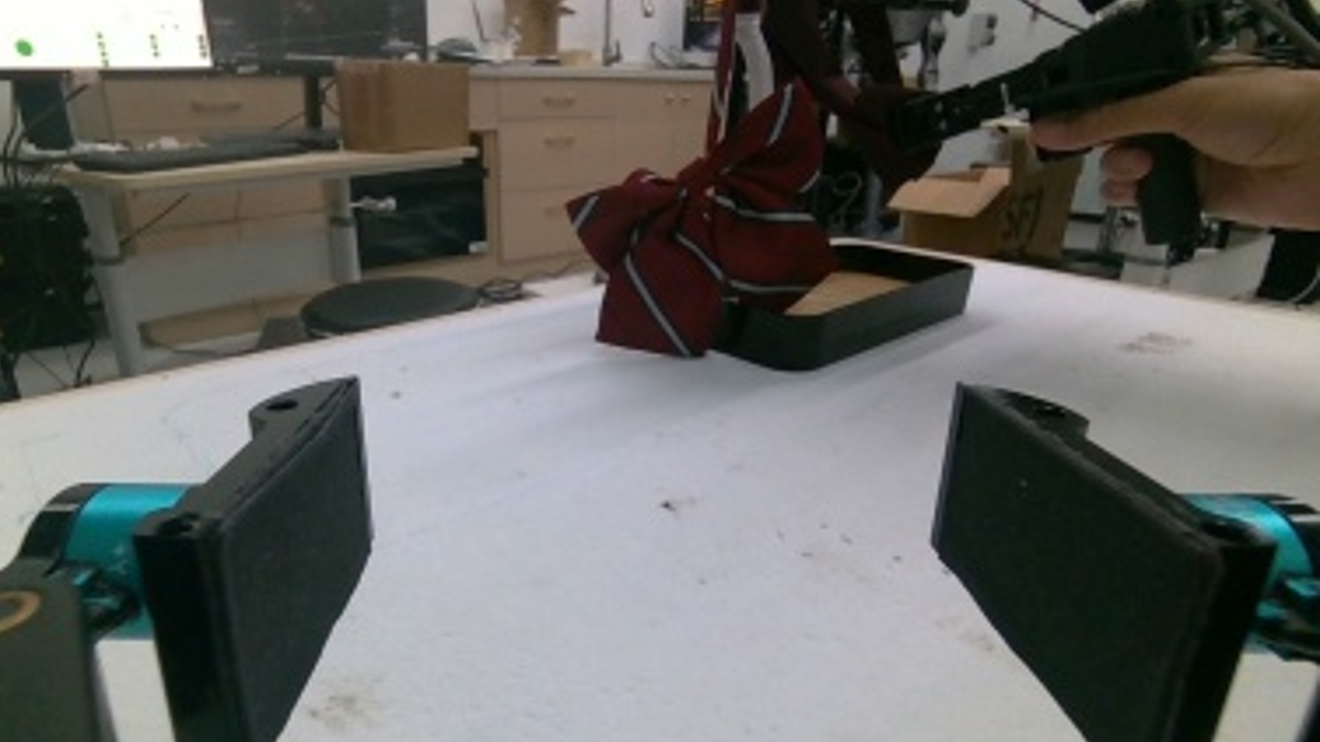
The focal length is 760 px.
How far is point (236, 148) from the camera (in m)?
1.491
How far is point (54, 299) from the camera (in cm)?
220.4
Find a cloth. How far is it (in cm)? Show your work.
Position in the image: (698, 239)
Edge pixels: (602, 296), (815, 183)
Span in pixels = sqrt((815 - 602)**2 + (296 - 183)**2) = 241 px
Real span ~ 12.4 cm
Distance = focal length * real span / span in pixels = 760 * 12.4 / 241 = 39.1 cm
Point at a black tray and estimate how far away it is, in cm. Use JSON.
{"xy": [793, 344], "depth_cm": 38.3}
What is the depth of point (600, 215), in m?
0.379
